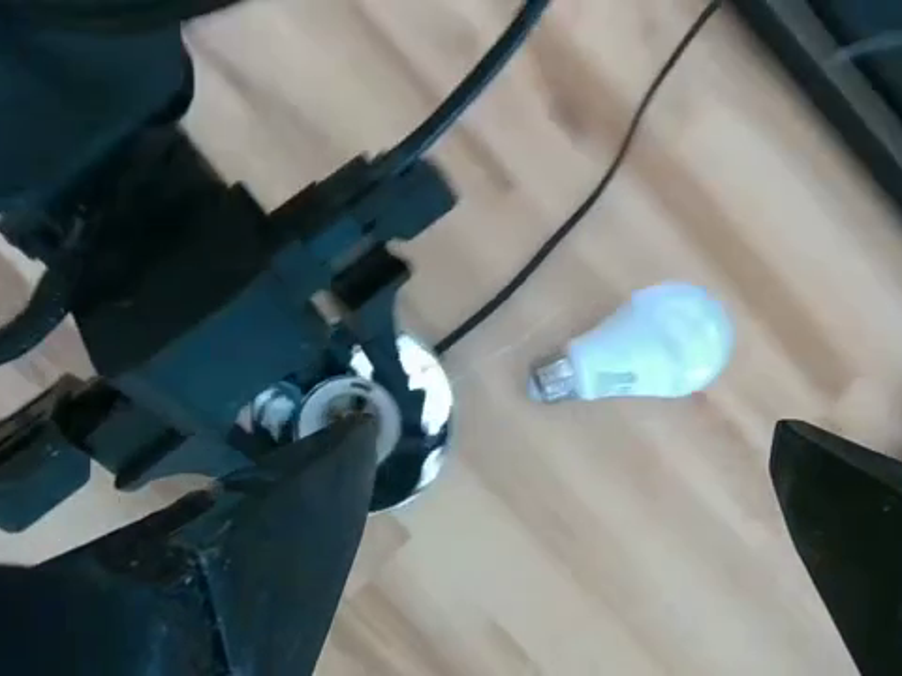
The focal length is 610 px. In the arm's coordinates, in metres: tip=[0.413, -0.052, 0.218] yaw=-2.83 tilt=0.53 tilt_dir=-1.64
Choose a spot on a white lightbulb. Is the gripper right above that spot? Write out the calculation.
White lightbulb: at (649, 346)
Going straight down, the gripper lands at: (452, 428)
Error right in the picture: about 0.094 m
Error up in the picture: about 0.040 m
Picture right, in the arm's axes = (cos(yaw), sin(yaw)) = (cos(-2.83), sin(-2.83)) = (-0.952, -0.307)
Picture up, in the arm's axes = (-sin(yaw), cos(yaw)) = (0.307, -0.952)
Move = error right * picture right + error up * picture up = 0.094 * (-0.952, -0.307) + 0.040 * (0.307, -0.952) = (-0.077, -0.067) m
Goal = tip + move = (0.413, -0.052) + (-0.077, -0.067) = (0.336, -0.119) m
Length of the move = sqrt((-0.077)^2 + (-0.067)^2) = 0.102 m
Lined up (within 0.02 m)? 0.102 >= 0.02, so no
